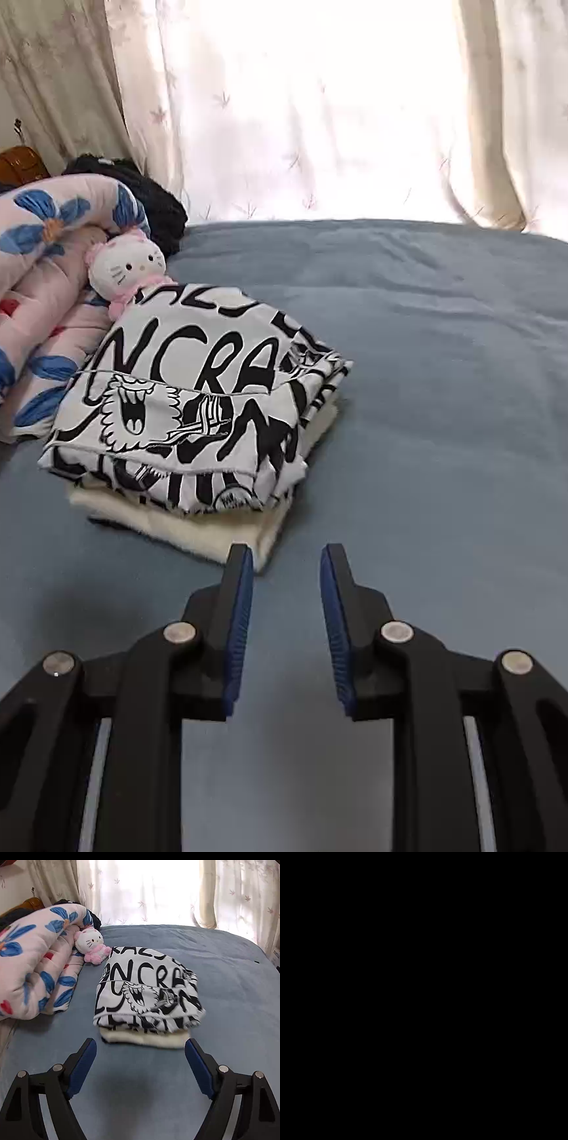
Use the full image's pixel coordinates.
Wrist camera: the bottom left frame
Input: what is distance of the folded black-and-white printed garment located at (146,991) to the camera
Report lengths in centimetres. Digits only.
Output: 35
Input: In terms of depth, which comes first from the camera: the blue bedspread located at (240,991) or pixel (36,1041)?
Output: pixel (36,1041)
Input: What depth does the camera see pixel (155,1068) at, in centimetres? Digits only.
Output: 36
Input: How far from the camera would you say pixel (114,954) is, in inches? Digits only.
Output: 16
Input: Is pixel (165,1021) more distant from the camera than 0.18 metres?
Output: yes
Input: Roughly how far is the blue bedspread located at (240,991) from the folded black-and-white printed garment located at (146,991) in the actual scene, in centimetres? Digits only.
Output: 48
